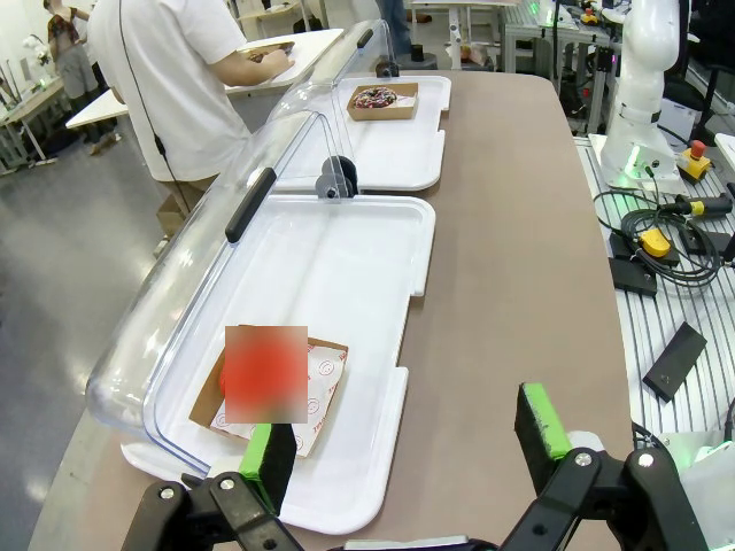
Taking the spot at x=570, y=339 as the closer one, how much farther is the metal bench at x=671, y=300 (cm)? around 17.0cm
Distance of the spot at x=583, y=321 from camera < 90cm? yes
I'd like the distance from the camera to the spot at x=642, y=134. (in cm) around 75.5cm
